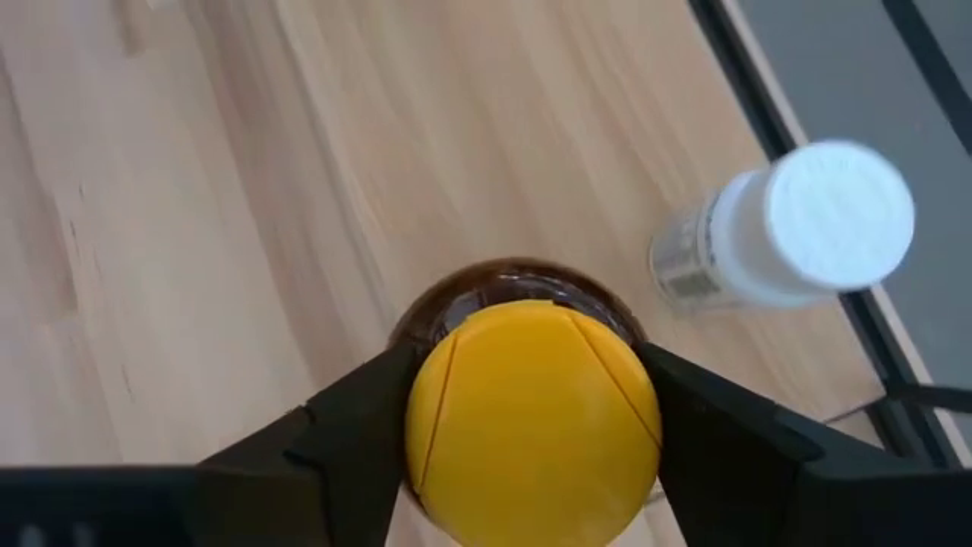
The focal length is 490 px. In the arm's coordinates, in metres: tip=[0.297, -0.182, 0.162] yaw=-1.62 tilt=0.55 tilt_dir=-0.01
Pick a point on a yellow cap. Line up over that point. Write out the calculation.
Yellow cap: at (535, 420)
Where the gripper would land: (529, 360)
Gap right in the image ≈ -0.002 m
Gap up in the image ≈ -0.010 m
Image right, in the arm's axes = (cos(yaw), sin(yaw)) = (cos(-1.62), sin(-1.62)) = (-0.049, -0.999)
Image up, in the arm's axes = (-sin(yaw), cos(yaw)) = (0.999, -0.049)
Move = gap right * image right + gap up * image up = -0.002 * (-0.049, -0.999) + (-0.010) * (0.999, -0.049) = (-0.010, 0.002) m
Target = tip + move = (0.297, -0.182) + (-0.010, 0.002) = (0.287, -0.180) m
Distance to move = sqrt((-0.010)^2 + 0.002^2) = 0.010 m
Lined up before the move (within 0.02 m)? 0.010 < 0.02, so yes
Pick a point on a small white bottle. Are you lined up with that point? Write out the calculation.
Small white bottle: at (798, 237)
Where the gripper would land: (529, 360)
Gap right in the image ≈ 0.077 m
Gap up in the image ≈ 0.035 m
Image right, in the arm's axes = (cos(yaw), sin(yaw)) = (cos(-1.62), sin(-1.62)) = (-0.049, -0.999)
Image up, in the arm's axes = (-sin(yaw), cos(yaw)) = (0.999, -0.049)
Move = gap right * image right + gap up * image up = 0.077 * (-0.049, -0.999) + 0.035 * (0.999, -0.049) = (0.031, -0.079) m
Target = tip + move = (0.297, -0.182) + (0.031, -0.079) = (0.328, -0.261) m
Distance to move = sqrt(0.031^2 + (-0.079)^2) = 0.085 m
Lined up (within 0.02 m)? 0.085 >= 0.02, so no
